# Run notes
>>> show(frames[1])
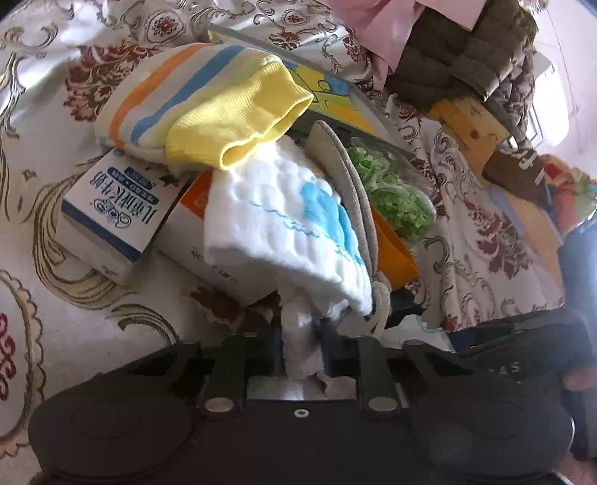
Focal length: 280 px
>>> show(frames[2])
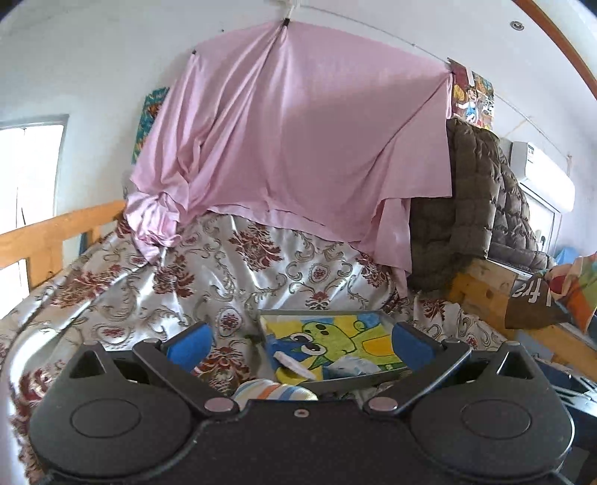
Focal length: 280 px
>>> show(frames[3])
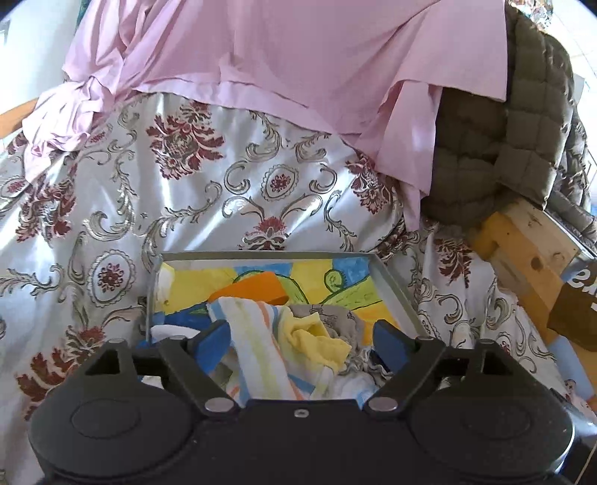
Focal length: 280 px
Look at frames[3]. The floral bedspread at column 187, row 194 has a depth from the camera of 0.410 m.
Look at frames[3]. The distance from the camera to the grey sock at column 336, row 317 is 0.318 m.
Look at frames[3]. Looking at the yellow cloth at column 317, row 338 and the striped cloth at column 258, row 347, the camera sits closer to the striped cloth.
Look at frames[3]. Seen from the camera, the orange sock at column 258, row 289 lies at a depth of 0.349 m.
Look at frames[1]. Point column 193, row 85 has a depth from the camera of 0.135 m.
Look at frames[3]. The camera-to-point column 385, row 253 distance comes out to 0.520 m.
